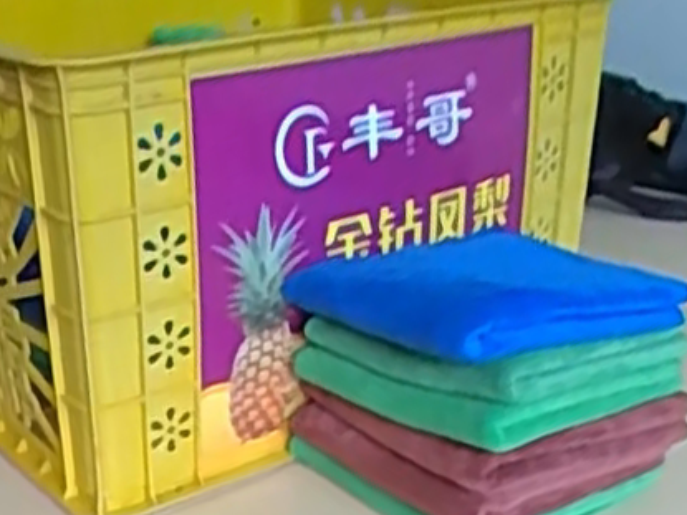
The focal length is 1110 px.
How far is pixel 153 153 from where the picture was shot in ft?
2.09

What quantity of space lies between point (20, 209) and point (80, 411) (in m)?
0.13

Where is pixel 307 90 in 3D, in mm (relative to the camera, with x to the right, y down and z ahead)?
(-23, -104, 709)

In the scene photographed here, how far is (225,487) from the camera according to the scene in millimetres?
727

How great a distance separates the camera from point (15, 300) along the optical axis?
703 millimetres

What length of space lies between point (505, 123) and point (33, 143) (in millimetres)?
362

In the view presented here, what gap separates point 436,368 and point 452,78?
0.830 feet

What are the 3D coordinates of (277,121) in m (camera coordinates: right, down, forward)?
(-0.041, -0.083, 0.691)

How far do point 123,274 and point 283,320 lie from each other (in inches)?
5.16

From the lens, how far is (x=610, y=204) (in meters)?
1.49

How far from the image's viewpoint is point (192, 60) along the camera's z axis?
0.64m

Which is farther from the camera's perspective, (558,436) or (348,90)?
(348,90)

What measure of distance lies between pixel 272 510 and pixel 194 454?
2.45 inches

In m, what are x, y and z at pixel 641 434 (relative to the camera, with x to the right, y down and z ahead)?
(0.178, 0.107, 0.682)

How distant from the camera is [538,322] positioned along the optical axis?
0.62 meters

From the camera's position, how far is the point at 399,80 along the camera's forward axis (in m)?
0.76

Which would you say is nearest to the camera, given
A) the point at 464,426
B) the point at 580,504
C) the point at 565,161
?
the point at 464,426

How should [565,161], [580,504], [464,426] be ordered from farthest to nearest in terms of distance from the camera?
[565,161], [580,504], [464,426]

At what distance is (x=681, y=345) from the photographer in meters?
0.69

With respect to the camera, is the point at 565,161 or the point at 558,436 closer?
the point at 558,436

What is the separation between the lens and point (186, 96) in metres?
0.65

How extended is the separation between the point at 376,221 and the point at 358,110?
82 millimetres

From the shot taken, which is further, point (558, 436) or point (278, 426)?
point (278, 426)
